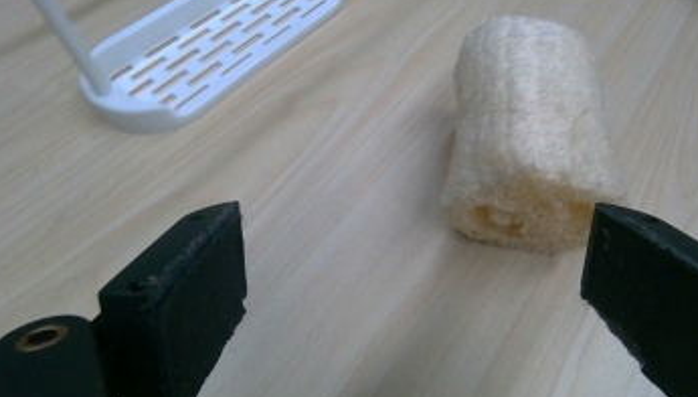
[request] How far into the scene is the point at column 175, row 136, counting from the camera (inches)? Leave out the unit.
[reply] 8.7
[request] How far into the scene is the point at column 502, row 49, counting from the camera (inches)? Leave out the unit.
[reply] 6.5
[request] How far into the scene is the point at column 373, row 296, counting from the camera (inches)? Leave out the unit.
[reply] 6.9
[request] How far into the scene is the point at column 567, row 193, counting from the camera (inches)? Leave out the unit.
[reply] 5.3
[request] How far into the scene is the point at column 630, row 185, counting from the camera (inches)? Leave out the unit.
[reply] 7.9
